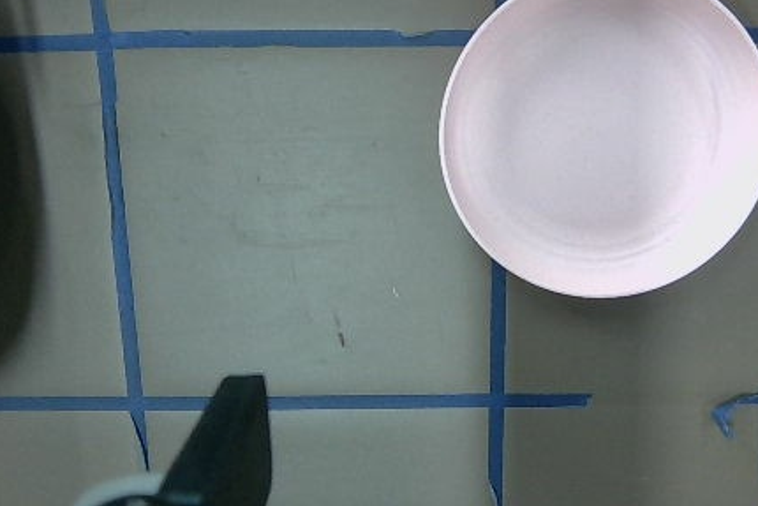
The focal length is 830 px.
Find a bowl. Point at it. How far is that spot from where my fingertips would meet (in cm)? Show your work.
Where the fingertips would meet: pixel (514, 394), depth: about 15.9 cm
Bowl: pixel (607, 110), depth: about 50.0 cm
Forward = object depth - fingertip depth = 50.0 - 15.9 = 34.1 cm
Right of the fingertips: about 8.1 cm
Down from the fingertips: about -8.9 cm
Straight-line distance = sqrt(forward^2 + right^2 + down^2) = sqrt(34.1^2 + 8.1^2 + (-8.9)^2) = 36.2 cm
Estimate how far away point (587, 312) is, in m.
0.536
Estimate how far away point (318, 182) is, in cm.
51.4
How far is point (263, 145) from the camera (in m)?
0.509
